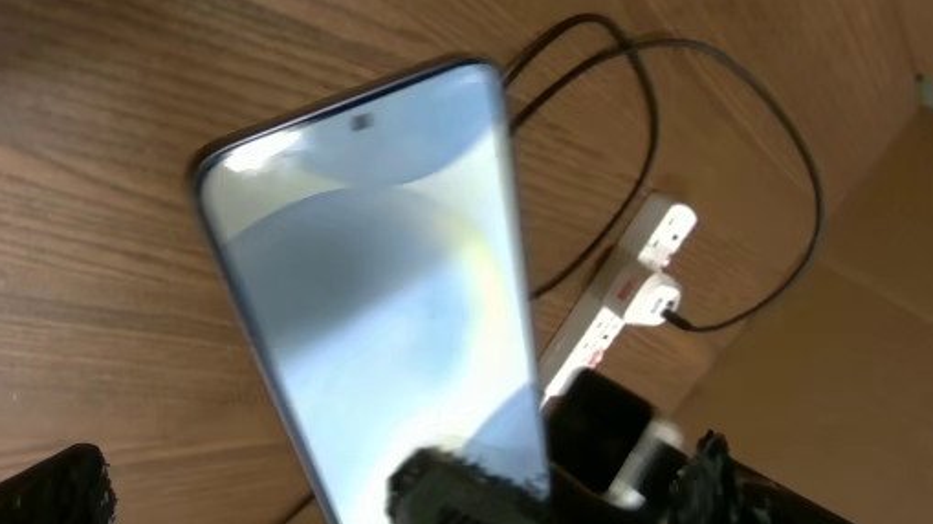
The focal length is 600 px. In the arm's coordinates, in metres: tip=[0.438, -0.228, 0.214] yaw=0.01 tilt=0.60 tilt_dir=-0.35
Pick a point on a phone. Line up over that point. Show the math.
Phone: pixel (356, 200)
Where the gripper would land: (285, 316)
Gap right in the picture: about 0.019 m
Gap up in the picture: about 0.021 m
Picture right, in the arm's axes = (cos(yaw), sin(yaw)) = (cos(0.01), sin(0.01)) = (1.000, 0.010)
Picture up, in the arm's axes = (-sin(yaw), cos(yaw)) = (-0.010, 1.000)
Move = gap right * picture right + gap up * picture up = 0.019 * (1.000, 0.010) + 0.021 * (-0.010, 1.000) = (0.019, 0.021) m
Goal = tip + move = (0.438, -0.228) + (0.019, 0.021) = (0.457, -0.207) m
Distance to move = sqrt(0.019^2 + 0.021^2) = 0.028 m
Already lined up (within 0.02 m)? 0.028 >= 0.02, so no
